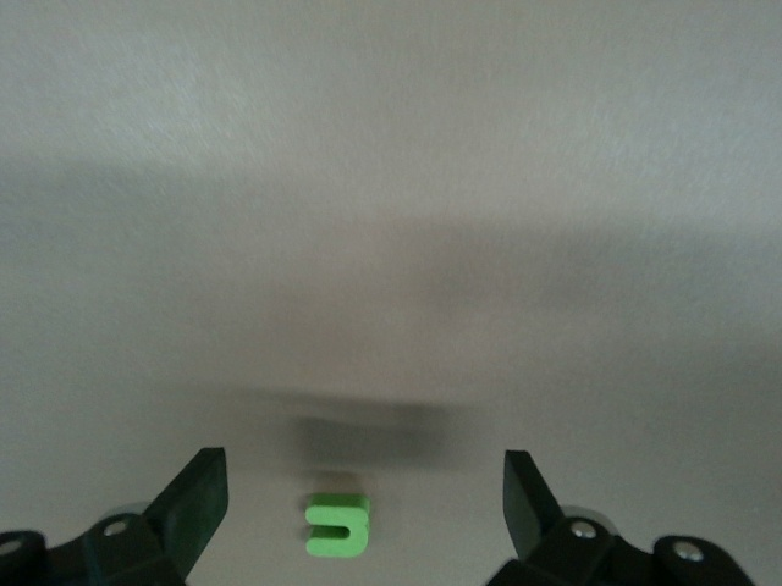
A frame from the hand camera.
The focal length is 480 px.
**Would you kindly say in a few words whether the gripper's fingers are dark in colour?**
Yes, they are dark.

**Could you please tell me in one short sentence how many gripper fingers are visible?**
There are two gripper fingers visible.

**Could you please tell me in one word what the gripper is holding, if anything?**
Nothing

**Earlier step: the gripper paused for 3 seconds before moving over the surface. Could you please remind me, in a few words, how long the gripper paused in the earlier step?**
3 seconds

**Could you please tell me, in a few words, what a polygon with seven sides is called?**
A heptagon

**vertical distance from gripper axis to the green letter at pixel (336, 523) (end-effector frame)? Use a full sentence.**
In the wrist camera image, the vertical offset of the green letter at pixel (336, 523) from the gripper's pointing line is 1.0 inches down.

